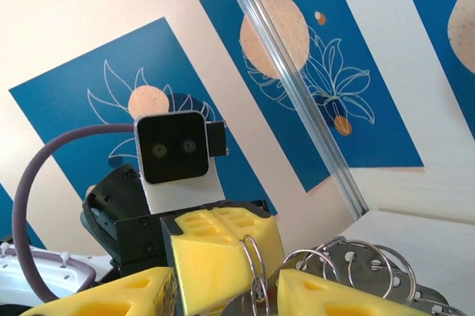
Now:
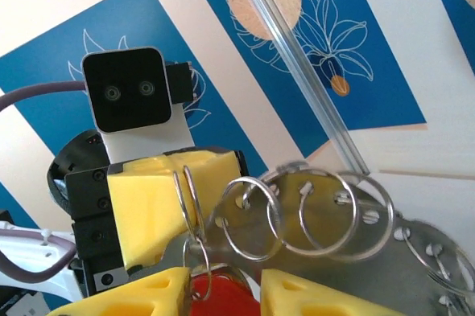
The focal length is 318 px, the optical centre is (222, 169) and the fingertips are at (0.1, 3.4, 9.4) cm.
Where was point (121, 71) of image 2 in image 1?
[168, 131]
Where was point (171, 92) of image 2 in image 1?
[209, 149]
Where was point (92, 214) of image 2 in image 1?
[137, 257]
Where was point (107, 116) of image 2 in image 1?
[153, 169]
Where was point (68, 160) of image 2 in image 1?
[105, 192]
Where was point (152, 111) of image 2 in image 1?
[192, 165]
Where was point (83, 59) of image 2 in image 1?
[139, 118]
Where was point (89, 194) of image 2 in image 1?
[136, 239]
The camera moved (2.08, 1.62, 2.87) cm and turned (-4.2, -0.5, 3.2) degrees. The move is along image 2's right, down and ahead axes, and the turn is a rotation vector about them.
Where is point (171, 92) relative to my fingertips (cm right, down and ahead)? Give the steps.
Same point in image 1: (209, 149)
Lens distortion: small
Corrected for the turn = (209, 149) rotated by (4.2, 0.5, -3.2) degrees = (210, 126)
Parallax in x = 210 - 171 = 39 px
Pixels from centre = 210 - 222 = -12 px
Depth = (focal length * move right - pixels from centre * move ahead) / parallax = (318 * 2.08 - (-12) * 2.87) / 39 = (661.44 - (-34.44)) / 39 = 695.88 / 39 = 17.8 cm
Right of the camera = (x - centre x) * depth / focal length = (171 - 222) * 17.8 / 318 = -2.9 cm
Down from the camera = (y - centre y) * depth / focal length = (92 - 169) * 17.8 / 318 = -4.3 cm
From the fingertips = (right, down, depth) - fingertips = (-2.9, -4.3, 17.8) - (0.1, 3.4, 9.4) = (-3.0, -7.7, 8.4) cm
Between the fingers? no
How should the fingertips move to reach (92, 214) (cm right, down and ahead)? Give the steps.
Same point in image 1: (137, 257)
Lens distortion: small
Corrected for the turn = (137, 257) rotated by (4.2, 0.5, -3.2) degrees = (146, 237)
Parallax in x = 146 - 92 = 54 px
Pixels from centre = 146 - 222 = -76 px
Depth = (focal length * move right - pixels from centre * move ahead) / parallax = (318 * 2.08 - (-76) * 2.87) / 54 = (661.44 - (-218.12)) / 54 = 879.56 / 54 = 16.3 cm
Right of the camera = (x - centre x) * depth / focal length = (92 - 222) * 16.3 / 318 = -6.7 cm
Down from the camera = (y - centre y) * depth / focal length = (214 - 169) * 16.3 / 318 = 2.3 cm
From the fingertips = (right, down, depth) - fingertips = (-6.7, 2.3, 16.3) - (0.1, 3.4, 9.4) = (-6.8, -1.1, 6.9) cm
Between the fingers? no
